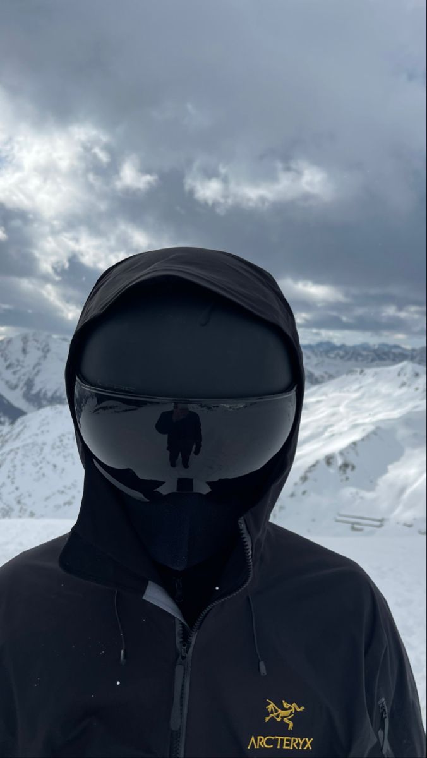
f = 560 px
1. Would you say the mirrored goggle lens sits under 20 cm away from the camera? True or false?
false
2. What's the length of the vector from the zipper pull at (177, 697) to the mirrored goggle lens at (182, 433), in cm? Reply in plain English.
It comes to 23.9 cm.
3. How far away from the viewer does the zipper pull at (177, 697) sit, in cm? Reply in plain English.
The zipper pull at (177, 697) sits about 49.6 cm away.
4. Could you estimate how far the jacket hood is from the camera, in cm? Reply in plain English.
Roughly 52.9 cm from the viewpoint.
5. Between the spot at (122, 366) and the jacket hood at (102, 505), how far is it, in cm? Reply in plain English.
They're about 14.4 cm apart.
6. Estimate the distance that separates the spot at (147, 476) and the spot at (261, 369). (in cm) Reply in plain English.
Estimated: 14.0 cm.
